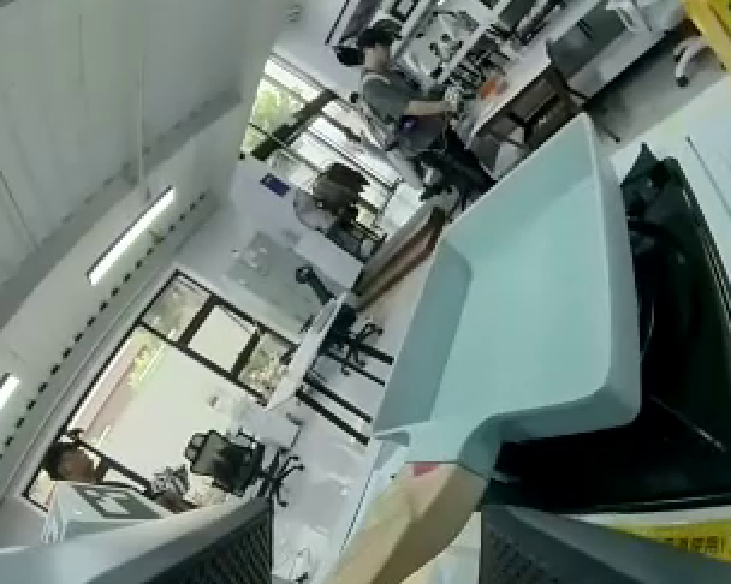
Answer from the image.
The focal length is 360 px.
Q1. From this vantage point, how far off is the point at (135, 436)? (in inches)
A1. Roughly 159.5 inches.

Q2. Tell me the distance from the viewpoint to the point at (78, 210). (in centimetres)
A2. Roughly 264.6 centimetres.

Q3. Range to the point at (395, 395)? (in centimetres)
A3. Roughly 22.8 centimetres.

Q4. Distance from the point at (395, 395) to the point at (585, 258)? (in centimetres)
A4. Roughly 14.1 centimetres.

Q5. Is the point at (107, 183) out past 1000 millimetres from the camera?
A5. Yes.

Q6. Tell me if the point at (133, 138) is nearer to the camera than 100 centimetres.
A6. No.

